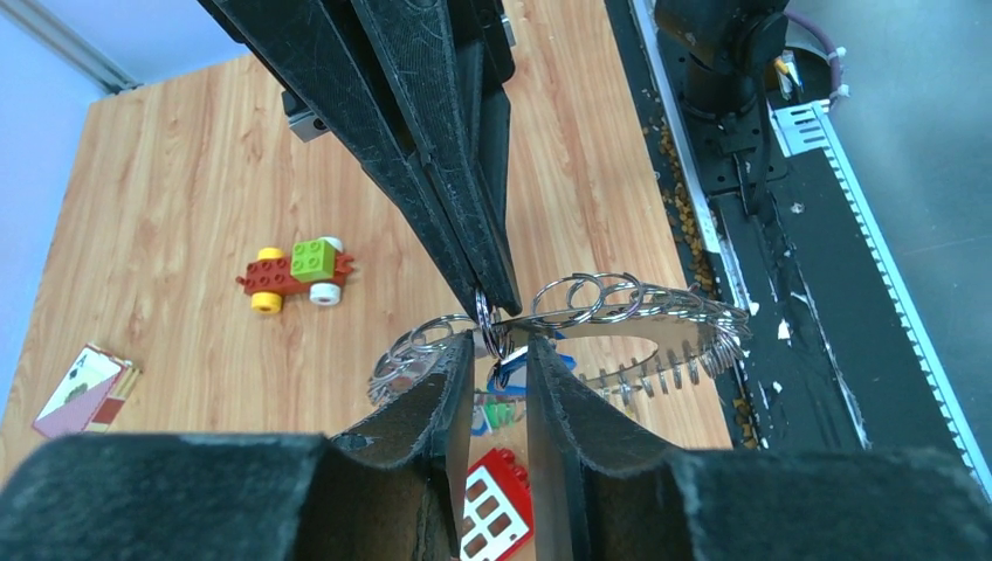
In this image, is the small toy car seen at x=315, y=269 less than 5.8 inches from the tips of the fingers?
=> no
